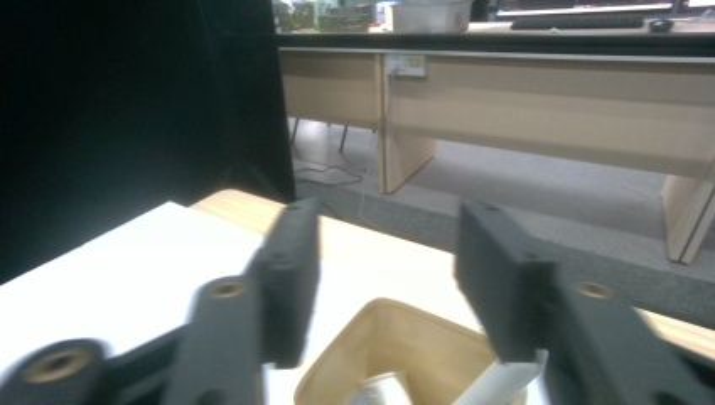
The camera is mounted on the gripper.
(1) Does the gap between the lens and the point at [543, 215] exceed 800 millimetres? Reply YES or NO.
Solution: YES.
(2) From this vantage point, how far off is the white stick located at [498, 382]? Roughly is fine. Spell it out.
Solution: One hundred twenty-eight millimetres.
(3) Depth reading at the point at [636, 88]? Roughly is fine. Spell it out.
Solution: One thousand one hundred eighty-three millimetres.
(4) I want the one farther from the camera, the point at [619, 63] or the point at [117, 284].
Solution: The point at [619, 63].
